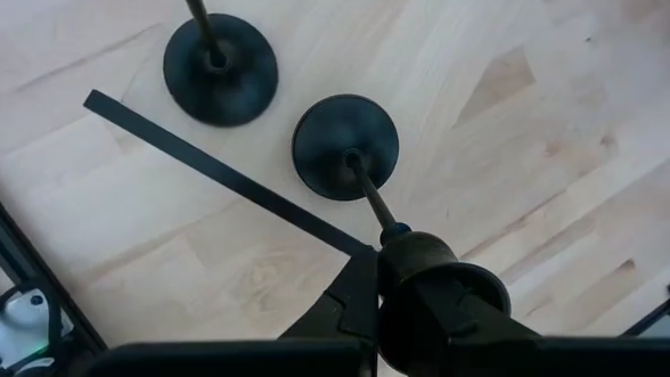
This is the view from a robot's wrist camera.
Find the depth of the surface at [560, 196]. [centimeters]
Answer: I'd say 46.2 cm.
Which is closest to the camera between the surface at [568, 270] and the surface at [2, 9]?
Answer: The surface at [2, 9], by the look of it.
distance from camera to the surface at [146, 98] (centimeters)?
Answer: Somewhere near 22.6 cm.
Could you work out the distance between the surface at [261, 2] and the surface at [2, 9] (centimeters)?
Answer: 26.8 cm
How far into the scene is the surface at [72, 197], counting from the camera (centimeters)?
Answer: The depth is 35.2 cm.
Estimate depth: the surface at [41, 236]. [centimeters]
Answer: Close to 34.9 cm.
Measure the straight-line distance from the surface at [41, 236] to the surface at [568, 270]. [centimeters]
Answer: Just about 59.8 cm.
Estimate the distance between the camera and the surface at [261, 2]. [centimeters]
Answer: Looks like 23.6 cm.
